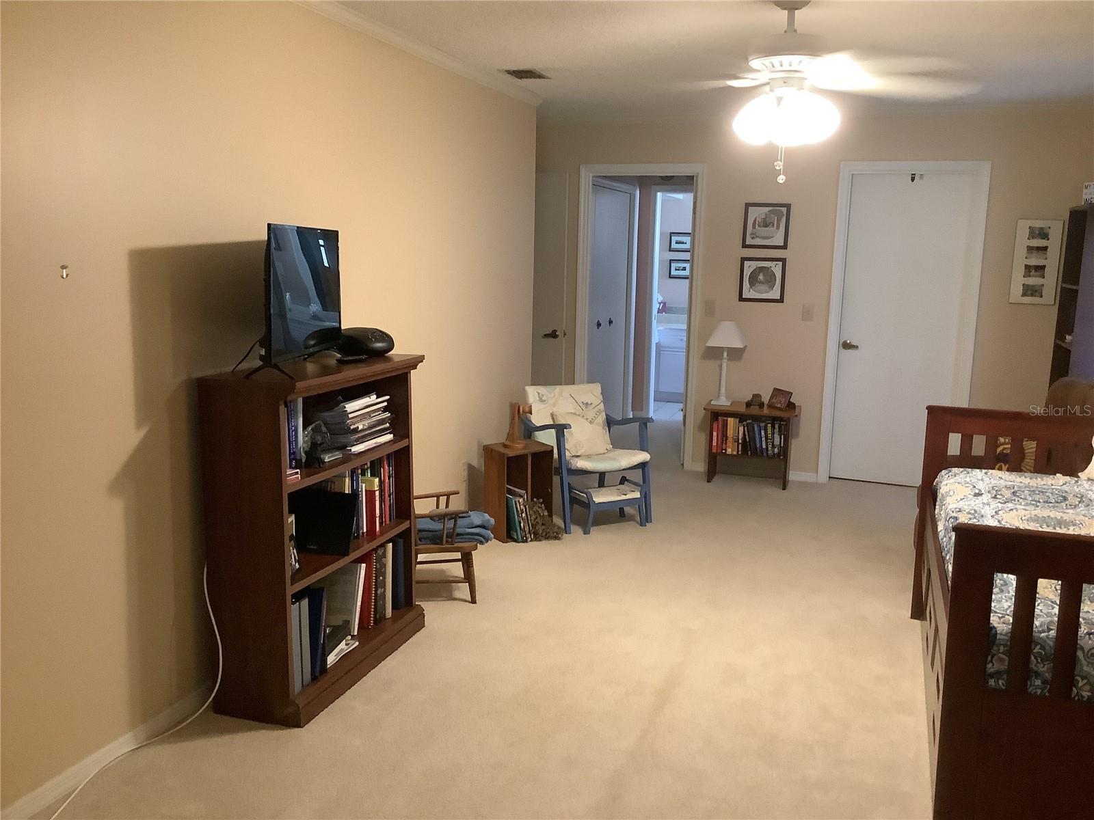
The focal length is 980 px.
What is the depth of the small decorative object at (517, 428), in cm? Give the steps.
Edges: (521, 403), (514, 448)
Physical span ≈ 24.8 cm
Apparent span = sqrt((521 - 514)^2 + (448 - 403)^2) = 46 px
Depth = focal length * physical span / apparent span = 980 * 24.8 / 46 = 528.3 cm
